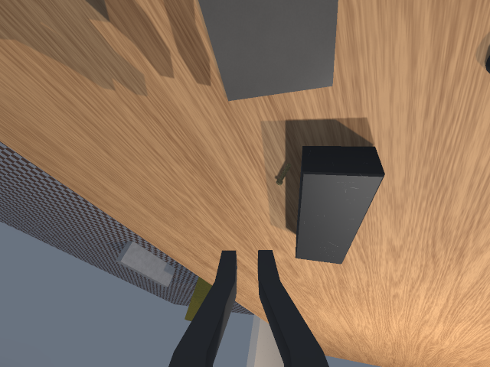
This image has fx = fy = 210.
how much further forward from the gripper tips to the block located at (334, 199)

5.0 cm

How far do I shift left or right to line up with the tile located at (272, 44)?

1.4 cm to the right

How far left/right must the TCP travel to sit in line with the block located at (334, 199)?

6.8 cm to the right

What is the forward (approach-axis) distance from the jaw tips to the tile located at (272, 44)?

7.3 cm

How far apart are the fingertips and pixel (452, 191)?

18.3 cm

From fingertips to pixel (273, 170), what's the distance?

9.6 cm

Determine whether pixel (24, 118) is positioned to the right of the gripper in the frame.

no

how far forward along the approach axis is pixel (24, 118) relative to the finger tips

13.9 cm

